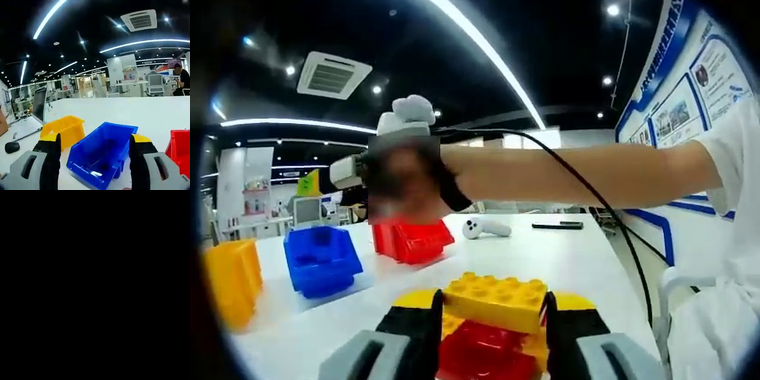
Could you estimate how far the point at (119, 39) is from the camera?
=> 2.76 m.
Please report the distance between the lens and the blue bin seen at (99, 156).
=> 0.19 m.
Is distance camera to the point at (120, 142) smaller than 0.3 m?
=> Yes.
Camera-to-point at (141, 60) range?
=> 4.89 m.
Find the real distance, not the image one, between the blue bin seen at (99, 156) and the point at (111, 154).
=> 0.04 m.
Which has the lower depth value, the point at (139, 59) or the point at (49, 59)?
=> The point at (49, 59).
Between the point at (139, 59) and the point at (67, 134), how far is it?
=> 6.25 m.
